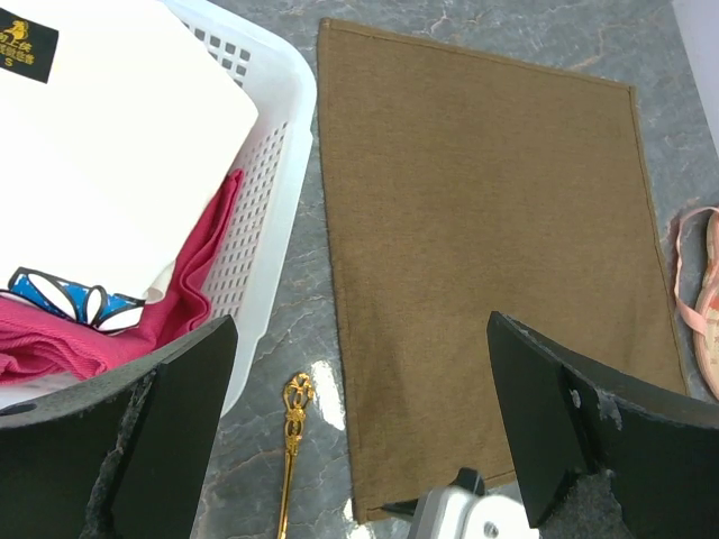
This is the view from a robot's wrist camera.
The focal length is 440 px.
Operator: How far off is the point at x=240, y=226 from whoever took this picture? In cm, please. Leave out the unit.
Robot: 31.9
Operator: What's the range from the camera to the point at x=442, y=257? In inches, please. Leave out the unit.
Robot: 17.8
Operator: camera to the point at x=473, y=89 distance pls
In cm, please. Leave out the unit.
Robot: 51.0
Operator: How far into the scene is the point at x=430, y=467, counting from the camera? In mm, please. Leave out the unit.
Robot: 406
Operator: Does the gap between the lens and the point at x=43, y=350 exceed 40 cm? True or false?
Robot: False
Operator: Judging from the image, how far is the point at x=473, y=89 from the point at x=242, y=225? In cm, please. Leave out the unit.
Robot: 34.0
